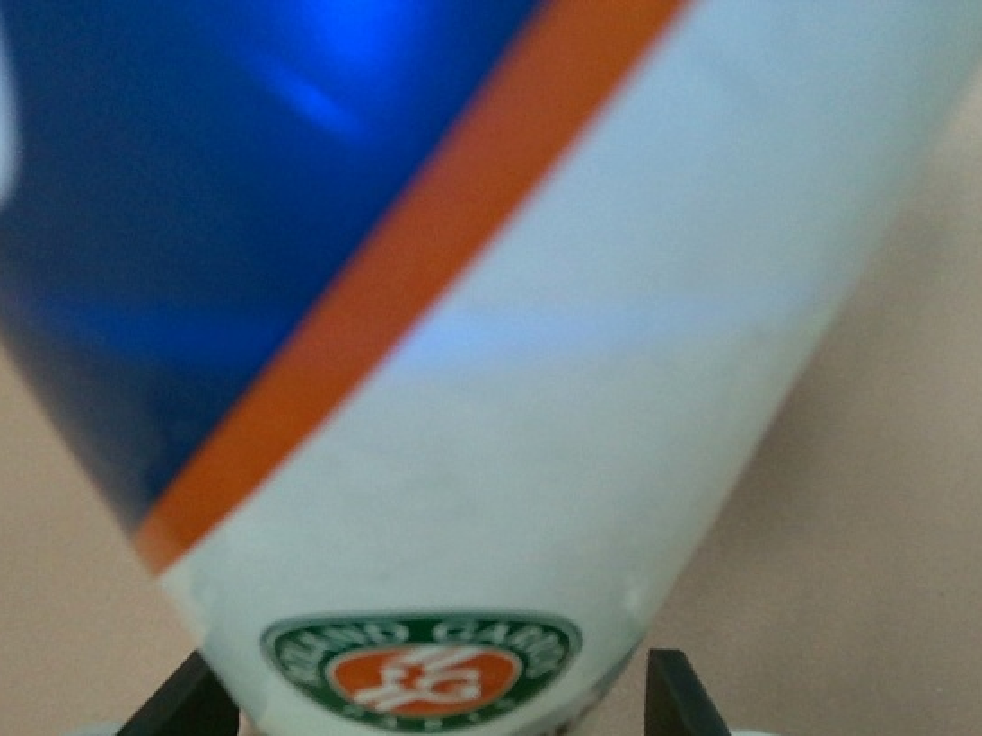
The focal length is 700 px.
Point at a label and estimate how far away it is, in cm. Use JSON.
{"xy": [417, 672], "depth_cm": 8.1}
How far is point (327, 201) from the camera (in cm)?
9.2
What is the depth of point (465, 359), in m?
0.089
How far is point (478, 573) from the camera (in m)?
0.080
